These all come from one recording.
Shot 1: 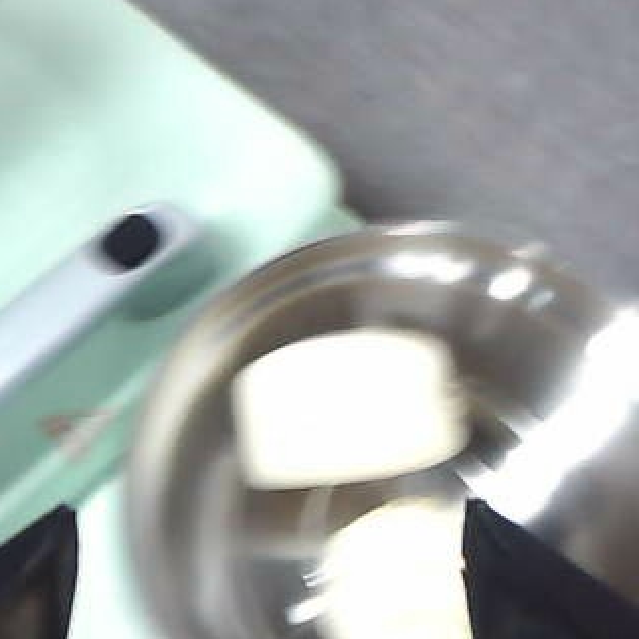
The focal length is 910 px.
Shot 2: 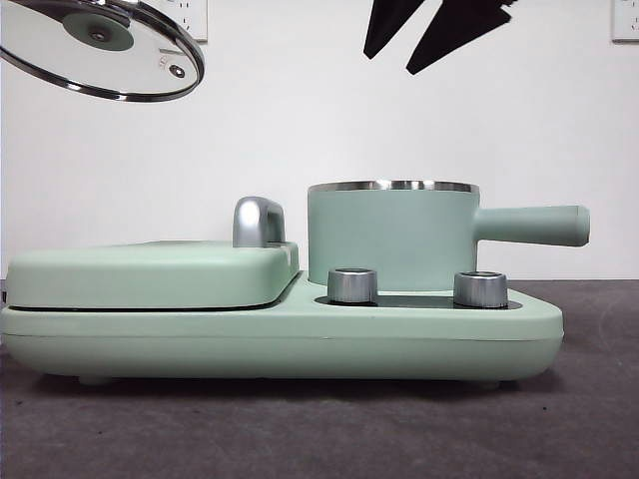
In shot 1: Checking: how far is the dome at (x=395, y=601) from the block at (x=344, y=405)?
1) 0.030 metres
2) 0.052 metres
2

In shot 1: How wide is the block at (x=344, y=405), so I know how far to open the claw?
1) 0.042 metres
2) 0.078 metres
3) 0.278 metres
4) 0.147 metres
1

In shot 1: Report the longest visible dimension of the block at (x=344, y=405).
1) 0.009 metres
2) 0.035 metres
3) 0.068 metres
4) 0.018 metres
3

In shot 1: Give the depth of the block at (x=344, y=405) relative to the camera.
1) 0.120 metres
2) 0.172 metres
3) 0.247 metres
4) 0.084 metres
3

